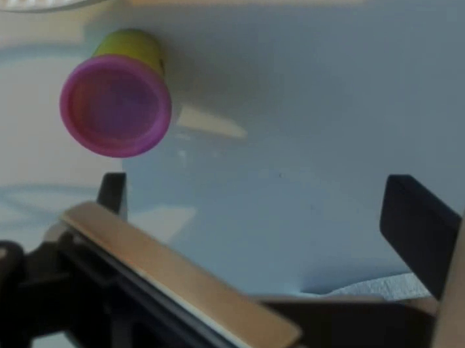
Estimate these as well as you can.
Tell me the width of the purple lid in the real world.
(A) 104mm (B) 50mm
B
